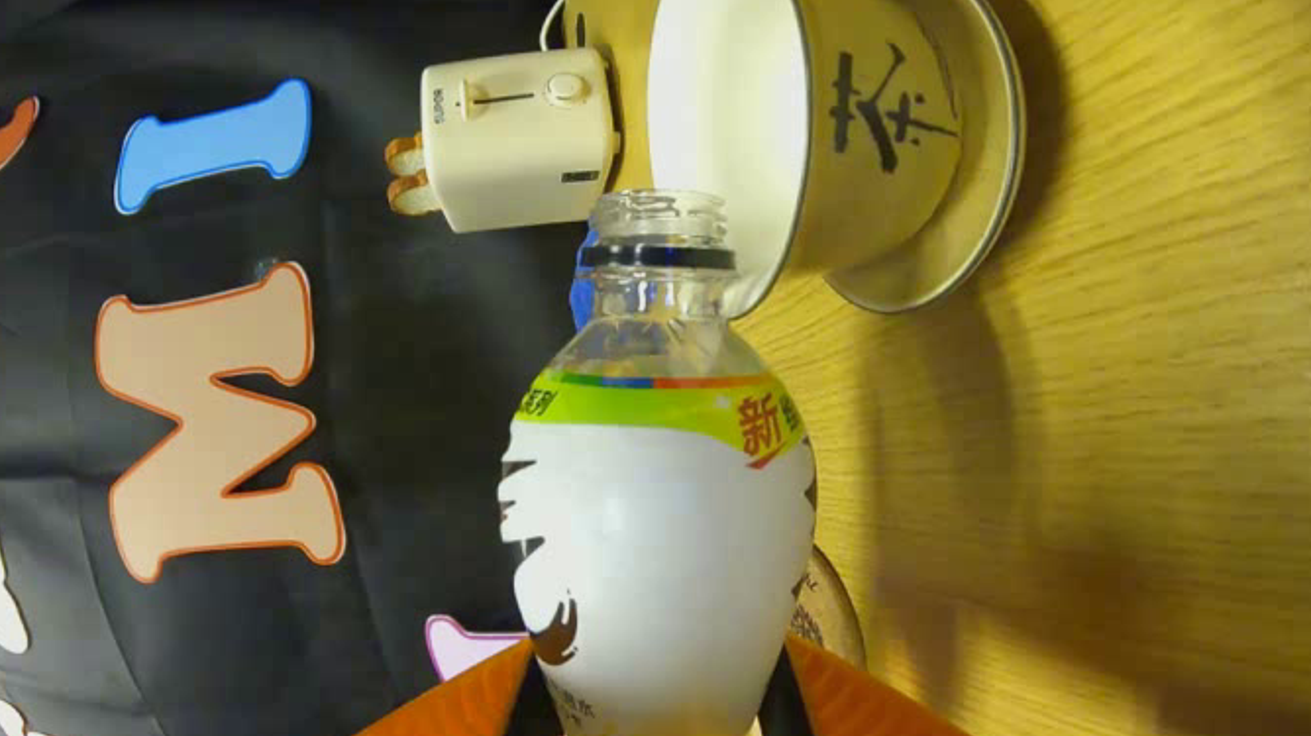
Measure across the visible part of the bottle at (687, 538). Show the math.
Actual span ≈ 5.1 cm
Edge pixels: (503, 538), (811, 538)
Span in pixels = 811 − 503 = 308 px
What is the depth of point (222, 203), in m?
0.61
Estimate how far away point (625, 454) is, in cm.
9.2
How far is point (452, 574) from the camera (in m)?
0.63
